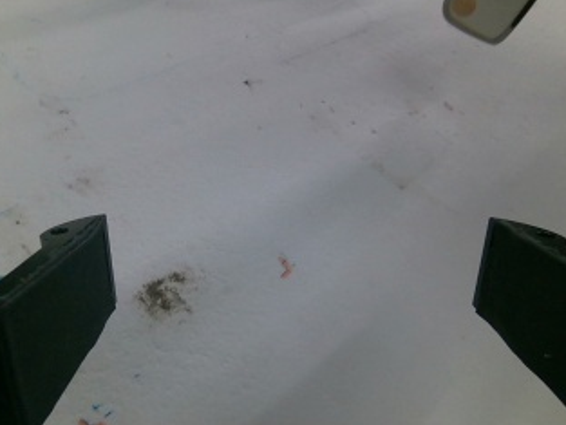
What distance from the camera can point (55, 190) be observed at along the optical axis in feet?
0.598

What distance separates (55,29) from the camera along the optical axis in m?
0.256

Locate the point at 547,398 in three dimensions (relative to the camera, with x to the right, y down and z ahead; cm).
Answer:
(11.2, 7.9, 17.4)

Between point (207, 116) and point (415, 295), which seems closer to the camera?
point (415, 295)

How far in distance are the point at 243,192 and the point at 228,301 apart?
0.061m

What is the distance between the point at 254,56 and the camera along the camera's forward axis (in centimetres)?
28.2

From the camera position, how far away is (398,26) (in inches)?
13.96

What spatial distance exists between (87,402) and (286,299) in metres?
0.087

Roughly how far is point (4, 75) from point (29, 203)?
102 millimetres

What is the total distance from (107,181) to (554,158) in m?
0.289

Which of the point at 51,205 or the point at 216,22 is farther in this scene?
the point at 216,22

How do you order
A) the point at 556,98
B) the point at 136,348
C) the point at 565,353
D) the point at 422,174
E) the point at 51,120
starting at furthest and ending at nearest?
the point at 556,98, the point at 422,174, the point at 51,120, the point at 136,348, the point at 565,353

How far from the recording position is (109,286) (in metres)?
0.091

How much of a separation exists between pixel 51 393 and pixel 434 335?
0.160 meters

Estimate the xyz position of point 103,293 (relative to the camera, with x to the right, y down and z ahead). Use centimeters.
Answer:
(-4.2, 1.9, 8.8)

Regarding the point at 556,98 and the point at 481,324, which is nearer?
the point at 481,324

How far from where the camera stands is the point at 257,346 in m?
0.161

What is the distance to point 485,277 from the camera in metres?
0.099

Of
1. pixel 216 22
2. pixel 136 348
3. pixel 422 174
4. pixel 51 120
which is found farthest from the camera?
pixel 216 22

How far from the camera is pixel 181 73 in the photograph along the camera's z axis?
0.833 feet

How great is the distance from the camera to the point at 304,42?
30.7 centimetres

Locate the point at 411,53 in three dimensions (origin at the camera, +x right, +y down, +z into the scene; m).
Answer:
(0.105, -0.131, 0.329)

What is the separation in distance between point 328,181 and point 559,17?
1.303ft
